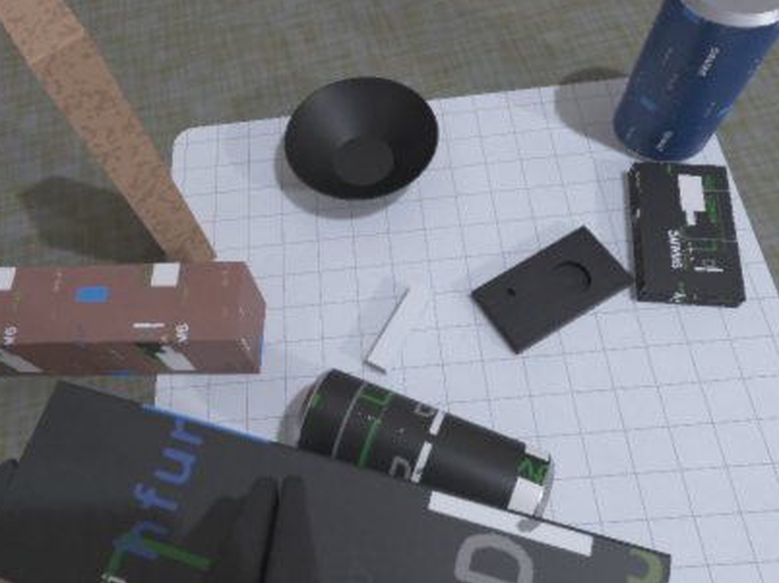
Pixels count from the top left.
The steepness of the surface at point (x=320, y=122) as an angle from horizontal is 41 degrees.
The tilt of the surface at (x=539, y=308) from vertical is 90 degrees.
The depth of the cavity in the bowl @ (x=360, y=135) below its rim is 1.1 in.
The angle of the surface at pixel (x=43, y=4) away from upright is 90 degrees.
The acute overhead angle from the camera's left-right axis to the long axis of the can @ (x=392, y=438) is 22 degrees.
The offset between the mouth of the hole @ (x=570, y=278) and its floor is 0.2 in.
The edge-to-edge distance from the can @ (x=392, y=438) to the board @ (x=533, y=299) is 2.4 in.
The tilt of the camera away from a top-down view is 26 degrees.
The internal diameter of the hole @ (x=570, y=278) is 1.0 in.
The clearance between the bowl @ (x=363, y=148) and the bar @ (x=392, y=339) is 2.4 in.
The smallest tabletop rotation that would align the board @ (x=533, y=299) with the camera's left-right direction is 32 degrees.
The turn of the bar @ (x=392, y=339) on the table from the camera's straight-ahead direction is 33 degrees.
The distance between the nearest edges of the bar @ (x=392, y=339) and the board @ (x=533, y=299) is 1.0 in.
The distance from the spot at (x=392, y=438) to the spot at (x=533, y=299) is 5.5 in.
